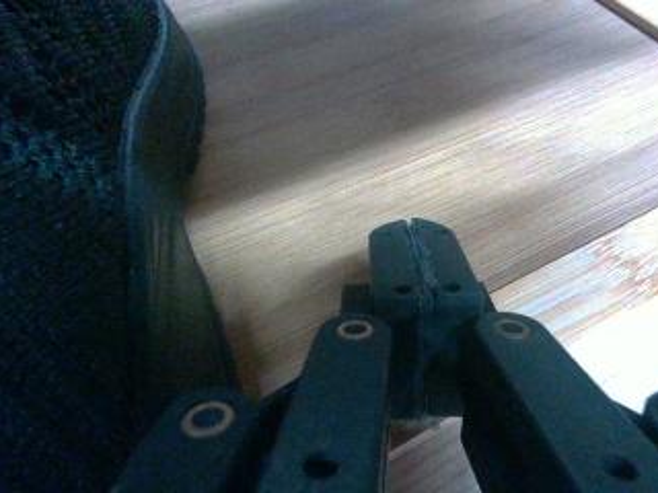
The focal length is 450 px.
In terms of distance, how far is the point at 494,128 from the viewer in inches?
5.68

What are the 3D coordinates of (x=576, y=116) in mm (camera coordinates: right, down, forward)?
(84, -44, 144)

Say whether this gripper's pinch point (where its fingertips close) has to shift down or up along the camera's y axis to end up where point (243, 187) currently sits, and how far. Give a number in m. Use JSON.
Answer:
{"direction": "up", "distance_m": 0.020}

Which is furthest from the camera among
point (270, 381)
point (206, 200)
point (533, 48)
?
point (533, 48)

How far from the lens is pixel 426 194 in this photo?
132 millimetres

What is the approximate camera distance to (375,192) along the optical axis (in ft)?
0.440

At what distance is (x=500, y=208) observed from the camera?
0.127 m

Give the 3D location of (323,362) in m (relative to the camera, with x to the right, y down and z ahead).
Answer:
(-0.001, 0.017, 0.064)

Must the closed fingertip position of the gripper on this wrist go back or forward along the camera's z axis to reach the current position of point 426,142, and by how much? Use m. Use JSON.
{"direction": "forward", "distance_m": 0.033}

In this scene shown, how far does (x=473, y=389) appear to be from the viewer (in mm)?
71

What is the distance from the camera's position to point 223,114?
0.520ft

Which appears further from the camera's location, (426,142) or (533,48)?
(533,48)

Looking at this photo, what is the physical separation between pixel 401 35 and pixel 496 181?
0.080 m

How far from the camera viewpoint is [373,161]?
0.141 meters

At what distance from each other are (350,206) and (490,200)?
0.041m

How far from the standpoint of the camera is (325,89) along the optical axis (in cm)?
16.1

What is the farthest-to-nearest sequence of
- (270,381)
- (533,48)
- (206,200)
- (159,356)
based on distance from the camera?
(533,48), (206,200), (270,381), (159,356)

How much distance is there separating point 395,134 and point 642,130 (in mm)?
82

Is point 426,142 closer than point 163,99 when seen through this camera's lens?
No

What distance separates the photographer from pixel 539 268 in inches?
4.55

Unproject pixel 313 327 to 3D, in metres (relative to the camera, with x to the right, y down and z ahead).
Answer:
(-0.004, 0.020, 0.113)

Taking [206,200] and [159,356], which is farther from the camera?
[206,200]

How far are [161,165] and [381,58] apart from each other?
0.103 metres

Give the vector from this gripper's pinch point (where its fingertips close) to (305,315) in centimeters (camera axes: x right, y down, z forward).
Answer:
(-2.5, 1.6, 0.4)

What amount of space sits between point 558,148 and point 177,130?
11.4 cm

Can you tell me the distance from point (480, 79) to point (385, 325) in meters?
0.123

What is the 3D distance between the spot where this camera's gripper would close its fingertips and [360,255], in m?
0.016
